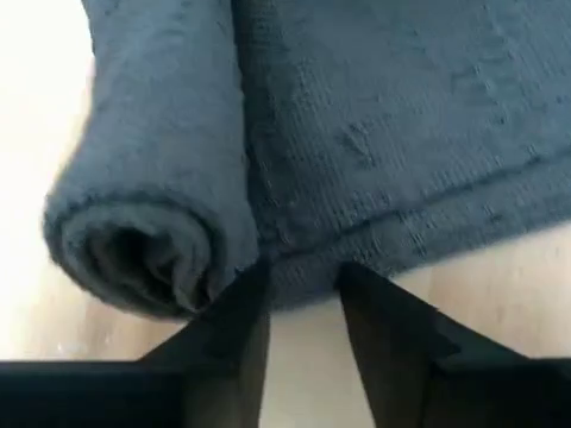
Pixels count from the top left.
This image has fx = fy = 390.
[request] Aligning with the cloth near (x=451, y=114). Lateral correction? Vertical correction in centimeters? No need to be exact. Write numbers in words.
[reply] Four centimetres right, then four centimetres up
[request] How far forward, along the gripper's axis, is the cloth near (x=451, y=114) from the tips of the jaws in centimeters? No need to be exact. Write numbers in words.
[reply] Two centimetres
